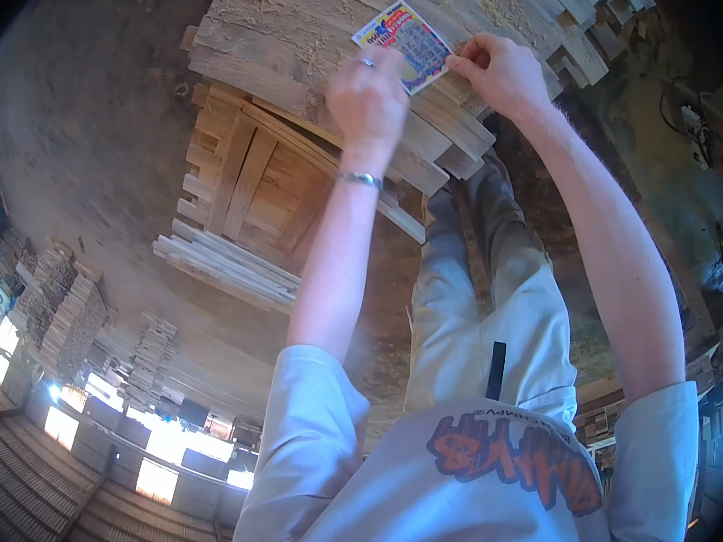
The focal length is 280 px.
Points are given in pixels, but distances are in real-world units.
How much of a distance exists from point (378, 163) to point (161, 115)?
3.864 ft

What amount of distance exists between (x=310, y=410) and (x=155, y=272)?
2250 mm

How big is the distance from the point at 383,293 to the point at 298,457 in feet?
4.44

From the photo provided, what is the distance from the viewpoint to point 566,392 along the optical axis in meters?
0.33

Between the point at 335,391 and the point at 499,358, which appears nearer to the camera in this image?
the point at 335,391

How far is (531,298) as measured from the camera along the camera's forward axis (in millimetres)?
435

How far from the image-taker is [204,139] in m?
0.48

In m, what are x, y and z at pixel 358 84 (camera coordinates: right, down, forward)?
(-0.001, -0.184, 0.233)

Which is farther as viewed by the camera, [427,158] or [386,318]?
[386,318]

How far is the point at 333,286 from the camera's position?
27.8 centimetres

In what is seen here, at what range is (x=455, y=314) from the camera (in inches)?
21.48

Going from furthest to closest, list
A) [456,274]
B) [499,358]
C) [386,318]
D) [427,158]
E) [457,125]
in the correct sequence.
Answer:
[386,318] > [456,274] > [499,358] > [427,158] > [457,125]

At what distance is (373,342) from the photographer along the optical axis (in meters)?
1.88

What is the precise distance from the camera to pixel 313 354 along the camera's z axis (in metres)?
0.26

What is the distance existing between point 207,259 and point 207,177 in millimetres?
202

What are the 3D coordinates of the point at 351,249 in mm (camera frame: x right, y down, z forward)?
(-10, -22, 287)

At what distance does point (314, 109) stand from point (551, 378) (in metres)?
0.53

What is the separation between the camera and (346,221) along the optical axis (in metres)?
0.28

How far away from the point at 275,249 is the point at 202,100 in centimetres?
40.8

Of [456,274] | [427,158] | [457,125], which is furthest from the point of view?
[456,274]

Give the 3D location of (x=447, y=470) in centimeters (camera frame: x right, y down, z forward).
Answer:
(6.5, 14.5, 15.9)

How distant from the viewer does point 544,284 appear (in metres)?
0.45

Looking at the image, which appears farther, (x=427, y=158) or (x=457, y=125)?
(x=427, y=158)
